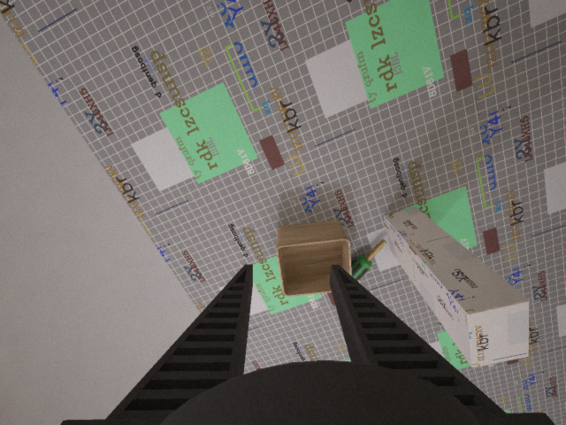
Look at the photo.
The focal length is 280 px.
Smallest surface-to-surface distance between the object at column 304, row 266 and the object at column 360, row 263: 5mm
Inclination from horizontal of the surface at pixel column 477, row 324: 0°
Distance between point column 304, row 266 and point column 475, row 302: 268mm
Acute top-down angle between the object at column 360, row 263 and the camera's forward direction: 34°
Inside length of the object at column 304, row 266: 99mm
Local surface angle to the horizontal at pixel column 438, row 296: 90°
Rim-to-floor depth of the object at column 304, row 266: 65mm
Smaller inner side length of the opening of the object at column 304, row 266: 82mm
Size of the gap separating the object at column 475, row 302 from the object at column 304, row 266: 68mm
